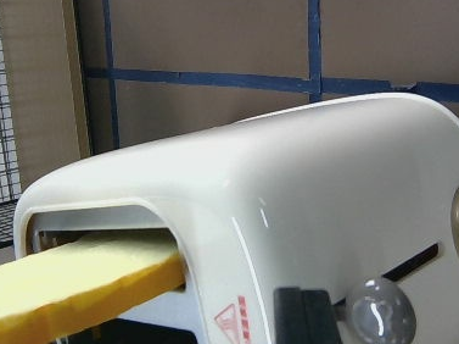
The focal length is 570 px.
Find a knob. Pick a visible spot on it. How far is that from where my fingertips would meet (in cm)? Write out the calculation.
Where the fingertips would meet: pixel (301, 323), depth: about 16.0 cm
Knob: pixel (380, 312), depth: about 17.5 cm
Forward = object depth - fingertip depth = 17.5 - 16.0 = 1.5 cm
Right of the fingertips: about 2.6 cm
Down from the fingertips: about 0.2 cm
Total distance = sqrt(forward^2 + right^2 + down^2) = sqrt(1.5^2 + 2.6^2 + 0.2^2) = 3.0 cm
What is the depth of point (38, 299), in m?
0.201
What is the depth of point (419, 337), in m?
0.219
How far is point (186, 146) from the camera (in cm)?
23.2
